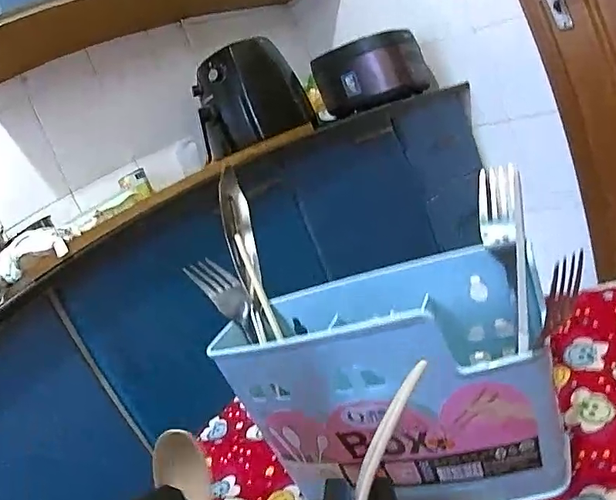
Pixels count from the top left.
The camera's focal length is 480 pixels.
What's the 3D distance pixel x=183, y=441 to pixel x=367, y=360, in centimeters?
9.6 cm
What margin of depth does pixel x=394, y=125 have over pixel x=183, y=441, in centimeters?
93.0 cm
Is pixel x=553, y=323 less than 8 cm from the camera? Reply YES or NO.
NO
